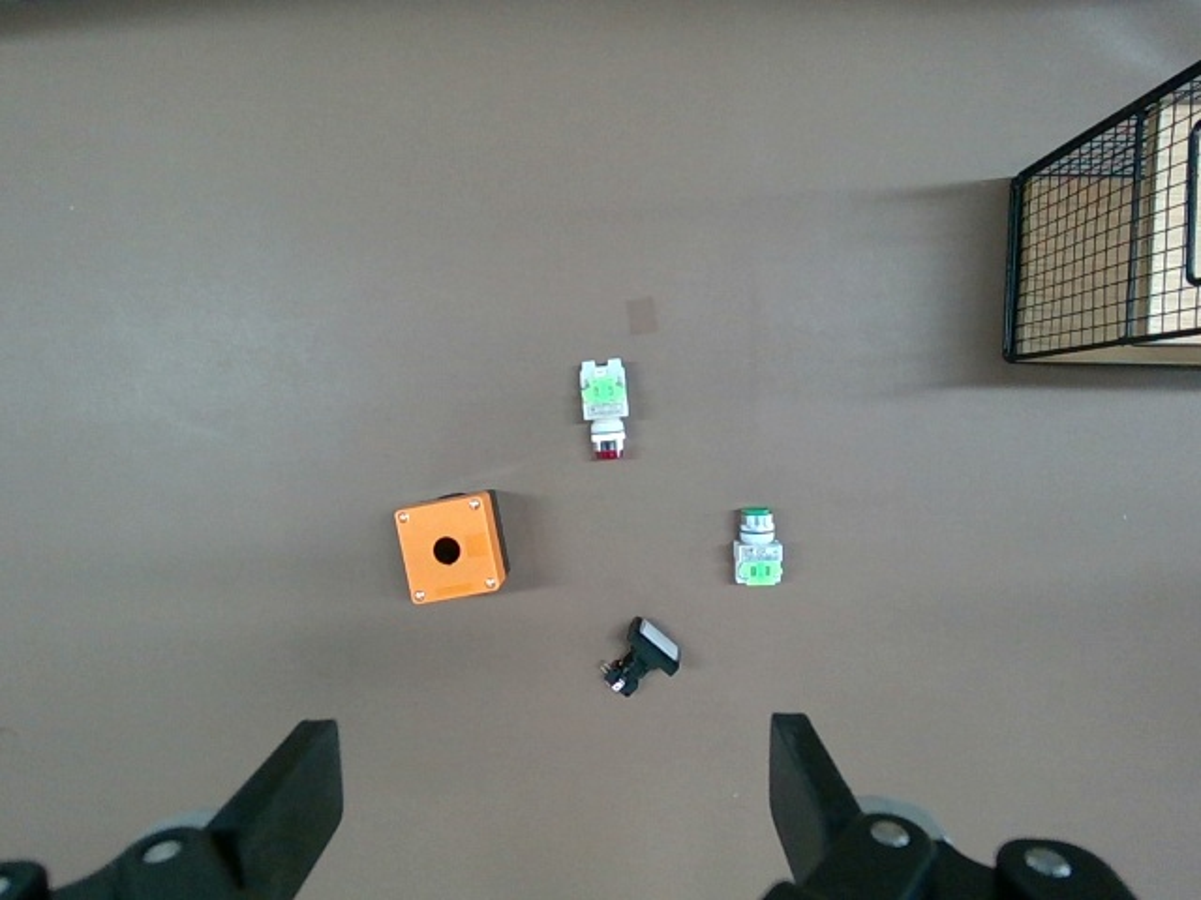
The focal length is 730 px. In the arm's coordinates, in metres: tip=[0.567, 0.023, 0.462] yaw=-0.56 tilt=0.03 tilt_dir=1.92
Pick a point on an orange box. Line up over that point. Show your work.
Orange box: pixel (453, 539)
Spot straight below the gripper: (609, 492)
Error right in the image ≈ -0.123 m
Error up in the image ≈ -0.029 m
Image right, in the arm's axes = (cos(yaw), sin(yaw)) = (cos(-0.56), sin(-0.56)) = (0.847, -0.531)
Image up, in the arm's axes = (-sin(yaw), cos(yaw)) = (0.531, 0.847)
Move = error right * image right + error up * image up = -0.123 * (0.847, -0.531) + (-0.029) * (0.531, 0.847) = (-0.120, 0.041) m
New position = tip + move = (0.567, 0.023) + (-0.120, 0.041) = (0.447, 0.064) m
Distance to move = sqrt((-0.120)^2 + 0.041^2) = 0.127 m
Lined up before the move (within 0.02 m)? 0.127 >= 0.02, so no
